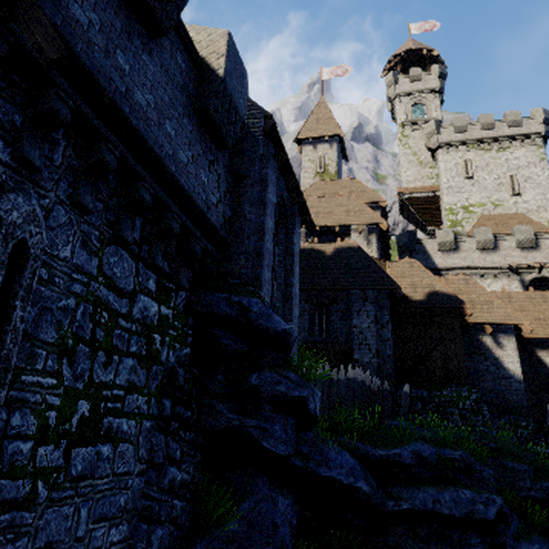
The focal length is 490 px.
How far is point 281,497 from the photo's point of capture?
1005 centimetres

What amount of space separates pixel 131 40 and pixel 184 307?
14.9 ft

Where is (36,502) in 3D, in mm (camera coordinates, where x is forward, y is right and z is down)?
(5062, -2406, 2230)

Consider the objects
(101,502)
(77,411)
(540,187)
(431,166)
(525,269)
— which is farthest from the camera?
(431,166)

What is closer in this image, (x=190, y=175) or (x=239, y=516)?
(x=190, y=175)

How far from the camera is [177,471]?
7.94 m

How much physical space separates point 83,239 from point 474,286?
27.7m

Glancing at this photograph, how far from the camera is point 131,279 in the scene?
684 cm

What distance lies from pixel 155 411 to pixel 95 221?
3176 mm

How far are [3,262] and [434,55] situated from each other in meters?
68.0

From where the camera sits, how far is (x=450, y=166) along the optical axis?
5288 centimetres

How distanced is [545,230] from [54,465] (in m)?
49.7

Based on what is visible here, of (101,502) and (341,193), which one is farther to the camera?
(341,193)

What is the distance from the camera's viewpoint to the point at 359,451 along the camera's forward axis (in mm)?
13260

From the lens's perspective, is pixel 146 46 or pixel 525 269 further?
pixel 525 269

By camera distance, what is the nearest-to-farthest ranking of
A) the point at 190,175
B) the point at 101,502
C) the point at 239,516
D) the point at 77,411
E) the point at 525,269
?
the point at 77,411 → the point at 101,502 → the point at 190,175 → the point at 239,516 → the point at 525,269

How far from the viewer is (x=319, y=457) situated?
37.8ft

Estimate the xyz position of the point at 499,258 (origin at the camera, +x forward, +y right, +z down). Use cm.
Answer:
(4346, 1842, -178)

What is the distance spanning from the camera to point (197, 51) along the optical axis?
830 cm

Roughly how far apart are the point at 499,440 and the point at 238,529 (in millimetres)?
13068

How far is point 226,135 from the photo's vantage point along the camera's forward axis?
29.1ft

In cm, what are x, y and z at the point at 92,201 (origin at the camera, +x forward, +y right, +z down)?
(566, -220, -89)

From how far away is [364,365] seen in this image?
2256 cm
